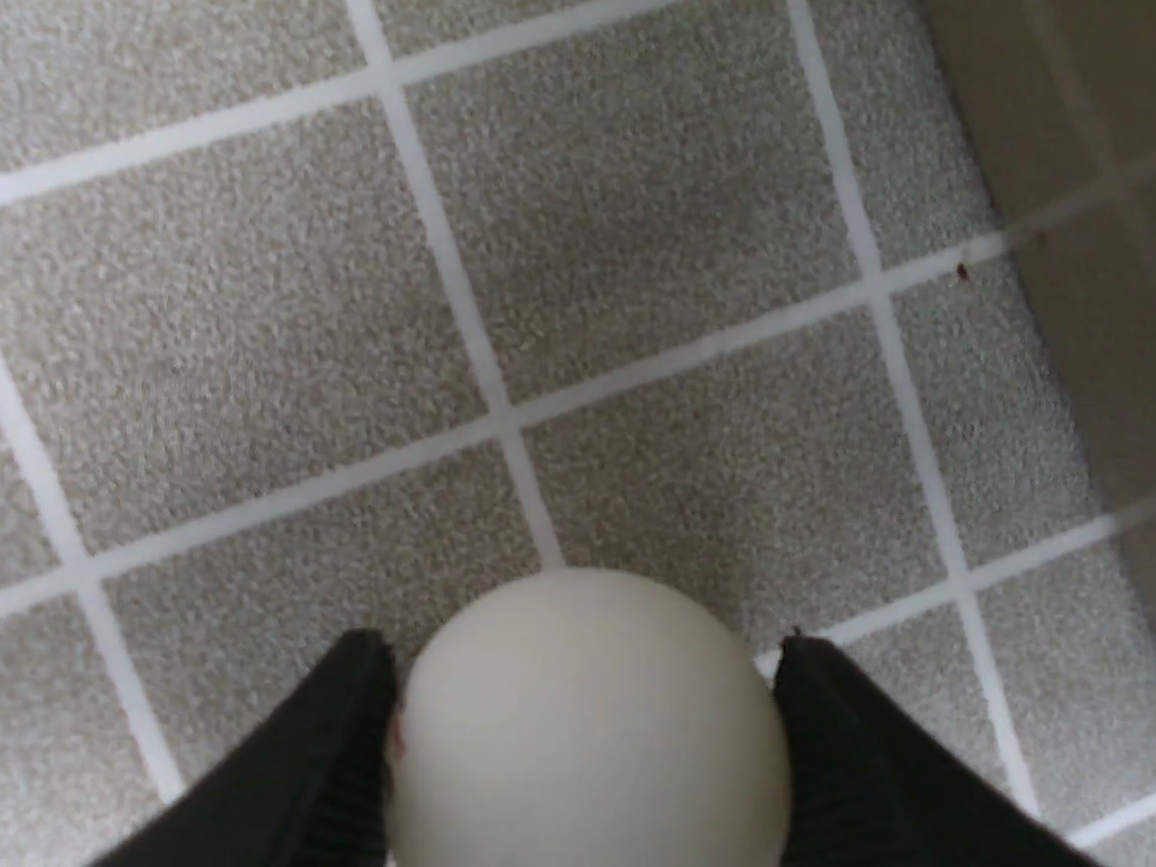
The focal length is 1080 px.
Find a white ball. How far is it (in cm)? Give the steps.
Pixel: (590, 738)
Edges: (399, 718), (779, 718)
Apparent size = 779 - 399 = 380 px
Actual size: about 3.5 cm
Depth = focal length * actual size / apparent size = 1080 * 3.5 / 380 = 9.9 cm
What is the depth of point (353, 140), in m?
0.12
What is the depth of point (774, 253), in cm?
12.7
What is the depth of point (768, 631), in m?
0.13
